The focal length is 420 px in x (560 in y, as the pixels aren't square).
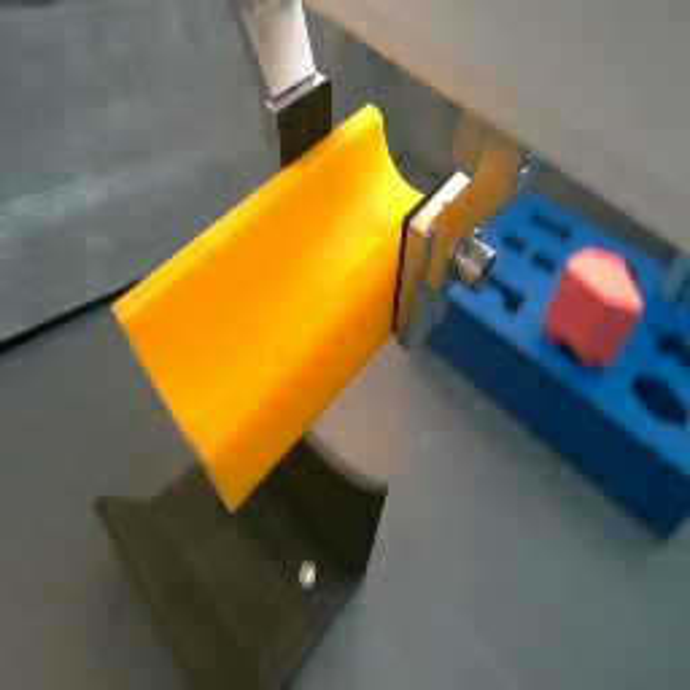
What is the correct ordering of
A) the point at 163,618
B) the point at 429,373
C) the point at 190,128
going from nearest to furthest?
1. the point at 163,618
2. the point at 429,373
3. the point at 190,128

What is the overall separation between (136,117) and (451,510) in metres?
0.392

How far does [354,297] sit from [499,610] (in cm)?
21.7

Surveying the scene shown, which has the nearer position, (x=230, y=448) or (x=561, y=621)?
(x=230, y=448)

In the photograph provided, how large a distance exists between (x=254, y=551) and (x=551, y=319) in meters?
0.263

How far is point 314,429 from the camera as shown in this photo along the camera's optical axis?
1.070 ft

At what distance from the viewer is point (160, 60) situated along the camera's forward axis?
430mm

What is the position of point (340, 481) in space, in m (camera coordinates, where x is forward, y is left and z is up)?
(0.235, -0.002, -0.057)

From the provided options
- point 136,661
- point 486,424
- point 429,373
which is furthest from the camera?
point 429,373

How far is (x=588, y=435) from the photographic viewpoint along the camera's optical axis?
0.320 m

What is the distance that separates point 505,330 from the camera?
0.346m

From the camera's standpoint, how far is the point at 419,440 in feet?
1.095

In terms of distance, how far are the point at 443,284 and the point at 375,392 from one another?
24.2 cm

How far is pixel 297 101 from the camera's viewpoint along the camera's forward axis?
131 millimetres

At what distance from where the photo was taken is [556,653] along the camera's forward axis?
0.252 m

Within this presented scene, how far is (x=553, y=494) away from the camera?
320mm

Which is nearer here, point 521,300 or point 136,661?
point 136,661

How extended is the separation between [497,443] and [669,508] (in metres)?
0.119

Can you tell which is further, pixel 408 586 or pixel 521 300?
pixel 521 300

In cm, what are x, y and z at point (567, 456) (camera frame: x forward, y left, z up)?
(33.8, -18.6, -6.8)

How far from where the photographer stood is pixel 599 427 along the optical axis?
1.025 feet

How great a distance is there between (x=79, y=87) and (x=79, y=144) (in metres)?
0.042

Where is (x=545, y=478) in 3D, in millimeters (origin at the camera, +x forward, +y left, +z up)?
(328, -164, -79)
